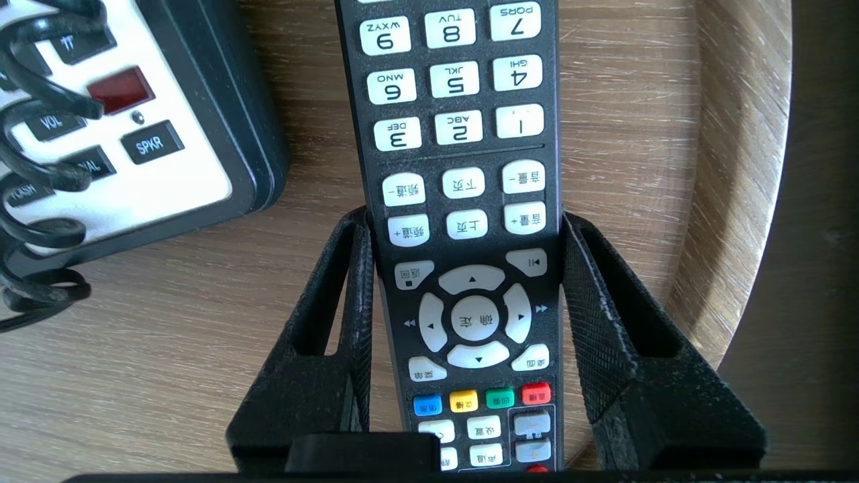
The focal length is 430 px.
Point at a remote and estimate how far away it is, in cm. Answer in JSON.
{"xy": [464, 133], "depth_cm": 11.5}
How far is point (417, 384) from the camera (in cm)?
13.7
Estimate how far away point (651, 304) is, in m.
0.100
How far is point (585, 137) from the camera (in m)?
0.125
